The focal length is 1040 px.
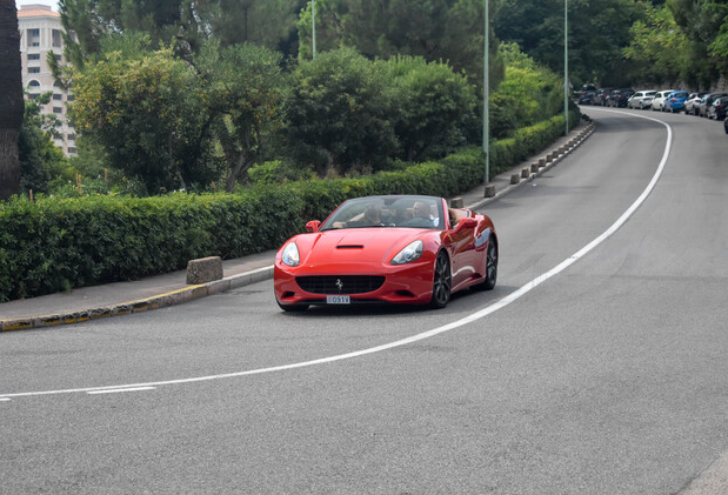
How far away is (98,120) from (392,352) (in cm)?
1713

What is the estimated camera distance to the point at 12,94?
1844cm

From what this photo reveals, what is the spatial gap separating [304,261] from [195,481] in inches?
272

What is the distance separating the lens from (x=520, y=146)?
51417 mm

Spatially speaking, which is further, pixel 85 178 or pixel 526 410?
pixel 85 178

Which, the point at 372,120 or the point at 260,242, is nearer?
the point at 260,242

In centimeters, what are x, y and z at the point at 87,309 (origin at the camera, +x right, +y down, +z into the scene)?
(-339, 76, 1277)

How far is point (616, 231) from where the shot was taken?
24119 millimetres

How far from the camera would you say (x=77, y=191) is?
98.1ft

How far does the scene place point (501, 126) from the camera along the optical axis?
53290 millimetres

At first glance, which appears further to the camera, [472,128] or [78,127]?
[472,128]

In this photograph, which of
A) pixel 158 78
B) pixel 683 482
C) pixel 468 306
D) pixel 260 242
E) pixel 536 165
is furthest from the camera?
pixel 536 165

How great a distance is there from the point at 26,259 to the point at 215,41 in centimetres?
1497

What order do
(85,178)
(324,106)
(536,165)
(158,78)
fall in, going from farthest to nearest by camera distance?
(536,165)
(85,178)
(324,106)
(158,78)

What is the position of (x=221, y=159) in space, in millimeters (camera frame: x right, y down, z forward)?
(-3878, -2404, 28367)

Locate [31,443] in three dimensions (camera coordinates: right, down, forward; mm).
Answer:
(-2010, 1186, 6286)

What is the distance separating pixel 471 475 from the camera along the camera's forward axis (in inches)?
216

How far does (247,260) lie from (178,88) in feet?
26.2

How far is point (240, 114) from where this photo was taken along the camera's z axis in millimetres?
26868

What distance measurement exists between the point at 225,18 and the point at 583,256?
29.7 m

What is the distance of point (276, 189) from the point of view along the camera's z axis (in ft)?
68.5

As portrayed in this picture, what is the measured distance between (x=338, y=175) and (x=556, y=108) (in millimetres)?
39014

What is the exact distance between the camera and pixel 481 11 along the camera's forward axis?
1871 inches
